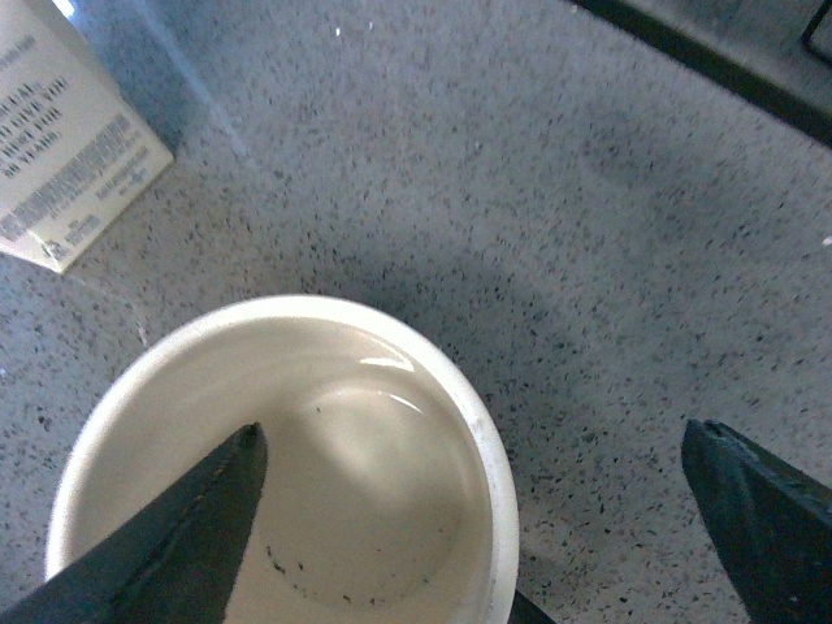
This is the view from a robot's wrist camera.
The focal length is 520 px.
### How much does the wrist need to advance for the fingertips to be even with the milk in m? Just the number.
0.116

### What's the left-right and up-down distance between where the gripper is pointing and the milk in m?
0.136 left and 0.031 up

